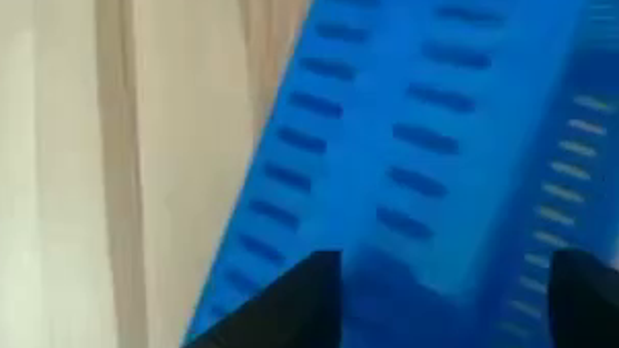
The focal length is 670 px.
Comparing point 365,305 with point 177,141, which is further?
point 177,141

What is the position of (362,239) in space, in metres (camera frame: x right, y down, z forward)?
(0.009, 0.011, 0.114)

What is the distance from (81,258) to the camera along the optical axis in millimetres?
253

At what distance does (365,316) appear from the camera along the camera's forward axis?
0.363 feet

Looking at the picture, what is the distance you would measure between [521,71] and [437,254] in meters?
0.032

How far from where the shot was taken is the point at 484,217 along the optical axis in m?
0.102

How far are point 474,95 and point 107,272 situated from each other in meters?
0.178

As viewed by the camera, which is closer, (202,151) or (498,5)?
(498,5)

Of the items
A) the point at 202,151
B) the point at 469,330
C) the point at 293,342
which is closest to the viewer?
the point at 293,342

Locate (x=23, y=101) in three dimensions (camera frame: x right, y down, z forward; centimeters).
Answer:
(-10.9, -2.8, 26.8)

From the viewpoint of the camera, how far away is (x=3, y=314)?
0.862 ft

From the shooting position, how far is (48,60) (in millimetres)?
266

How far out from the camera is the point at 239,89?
235 mm

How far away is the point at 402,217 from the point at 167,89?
155mm

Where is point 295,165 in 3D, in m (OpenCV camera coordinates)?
(-0.002, -0.002, 0.126)

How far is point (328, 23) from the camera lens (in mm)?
129

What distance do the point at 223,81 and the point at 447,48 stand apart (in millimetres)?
137

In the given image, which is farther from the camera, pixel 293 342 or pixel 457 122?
pixel 457 122

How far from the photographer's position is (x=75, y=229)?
254mm

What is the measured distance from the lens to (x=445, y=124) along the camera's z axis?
4.32 inches

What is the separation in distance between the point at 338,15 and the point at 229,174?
0.115 metres

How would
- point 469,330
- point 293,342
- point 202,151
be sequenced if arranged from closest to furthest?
1. point 293,342
2. point 469,330
3. point 202,151
